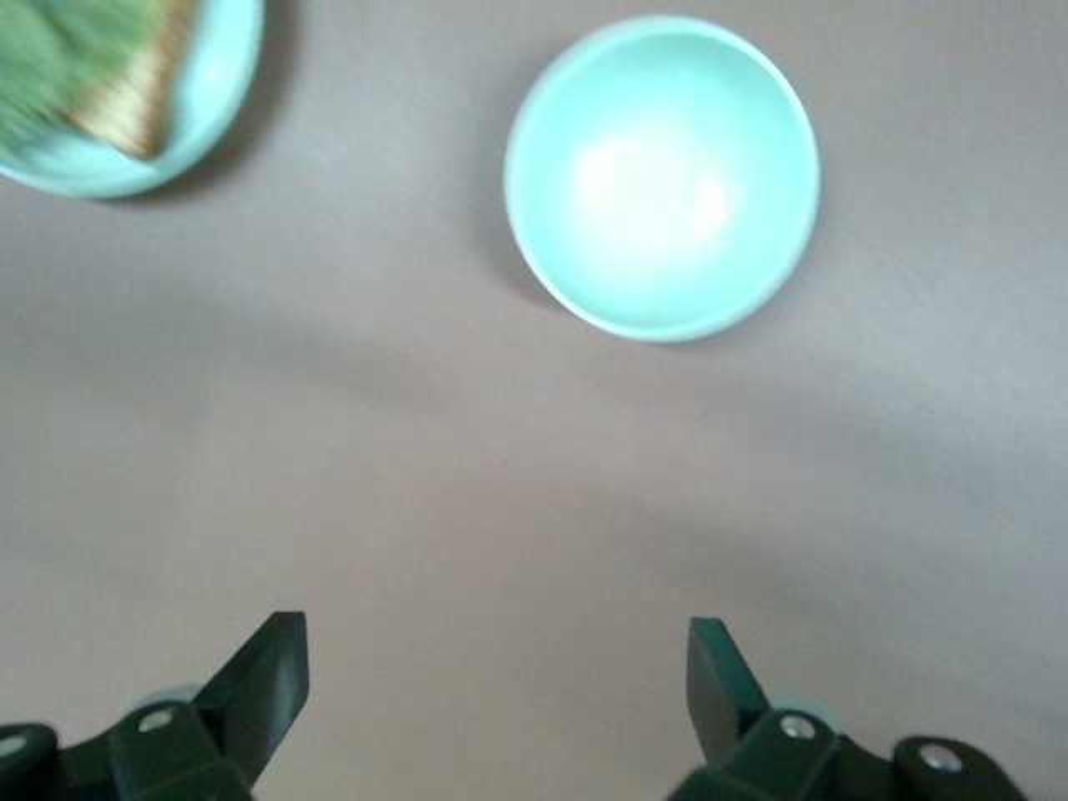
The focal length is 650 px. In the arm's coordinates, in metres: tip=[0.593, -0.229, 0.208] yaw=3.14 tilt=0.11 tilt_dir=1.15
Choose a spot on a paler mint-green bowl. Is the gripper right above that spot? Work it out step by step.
Paler mint-green bowl: pixel (661, 177)
Spot straight below the gripper: (538, 445)
Gap right in the picture ≈ 0.066 m
Gap up in the picture ≈ 0.143 m
Picture right, in the arm's axes = (cos(yaw), sin(yaw)) = (cos(3.14), sin(3.14)) = (-1.000, 0.002)
Picture up, in the arm's axes = (-sin(yaw), cos(yaw)) = (-0.002, -1.000)
Move = gap right × picture right + gap up × picture up = 0.066 × (-1.000, 0.002) + 0.143 × (-0.002, -1.000) = (-0.066, -0.143) m
New position = tip + move = (0.593, -0.229) + (-0.066, -0.143) = (0.527, -0.372) m
Distance to move = √((-0.066)² + (-0.143)²) = 0.157 m
Lined up (within 0.02 m)? 0.157 ≥ 0.02, so no
